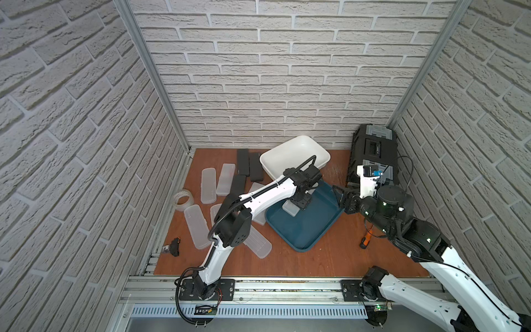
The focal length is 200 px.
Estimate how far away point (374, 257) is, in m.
0.84
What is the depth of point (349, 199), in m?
0.55
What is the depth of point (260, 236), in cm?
87.1
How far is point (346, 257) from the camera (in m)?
0.84
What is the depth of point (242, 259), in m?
0.83
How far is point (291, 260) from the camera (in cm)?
83.1
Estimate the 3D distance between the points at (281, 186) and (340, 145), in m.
0.81
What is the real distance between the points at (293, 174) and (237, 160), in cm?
58.3
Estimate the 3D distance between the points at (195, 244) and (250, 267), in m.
0.26
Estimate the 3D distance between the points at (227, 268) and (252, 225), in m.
0.20
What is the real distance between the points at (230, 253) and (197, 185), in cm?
54.6
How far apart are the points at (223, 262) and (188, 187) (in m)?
0.56
